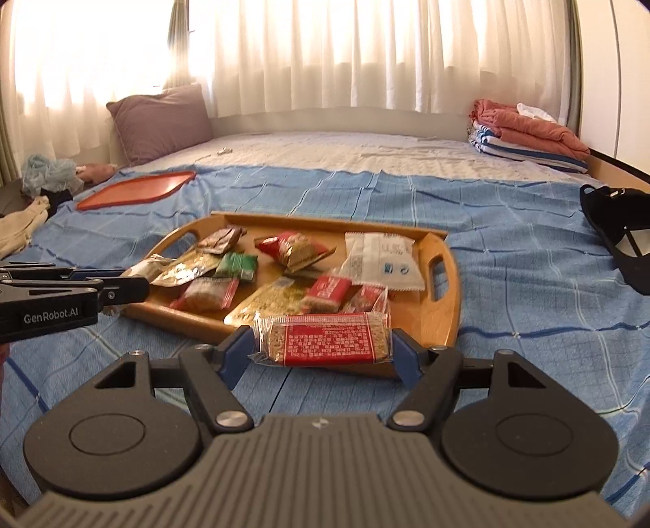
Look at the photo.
which is nearer, point (221, 218) or point (348, 81)
Reply in plain English.
When point (221, 218) and point (348, 81) are compared by distance to the camera, the closer is point (221, 218).
which of point (401, 141) and point (172, 218) does the camera see from farther away
Reply in plain English.
For point (401, 141) versus point (172, 218), the deeper object is point (401, 141).
Which one is more distant from the lens: point (97, 135) or point (189, 364)? Reply in plain English.
For point (97, 135) versus point (189, 364), the deeper object is point (97, 135).
I need to know: is point (96, 152) over 450 mm from the camera? Reply YES or NO.
YES.
